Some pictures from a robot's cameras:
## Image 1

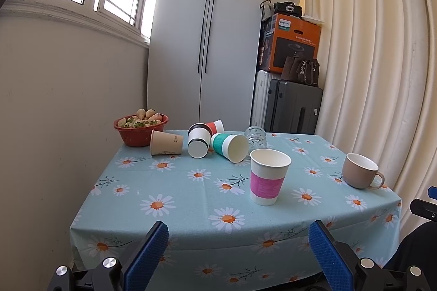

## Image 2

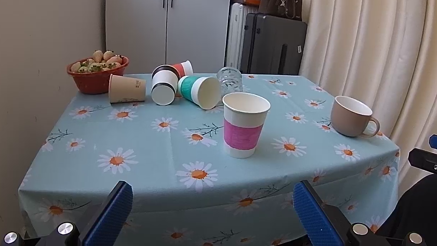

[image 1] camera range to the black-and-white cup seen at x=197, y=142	479 millimetres.
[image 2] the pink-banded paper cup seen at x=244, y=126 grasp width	60 millimetres.
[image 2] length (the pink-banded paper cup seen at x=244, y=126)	106 millimetres.
